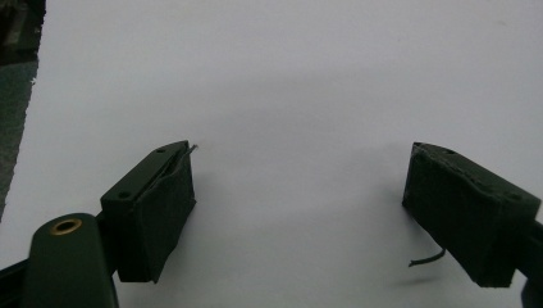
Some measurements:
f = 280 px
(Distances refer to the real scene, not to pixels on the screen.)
est. distance pixel [468, 220] to pixel [135, 40] - 200 mm.
viewer distance to pixel [409, 44] - 178 mm.
Euclidean distance pixel [405, 249] to pixel [534, 131] - 112 mm.
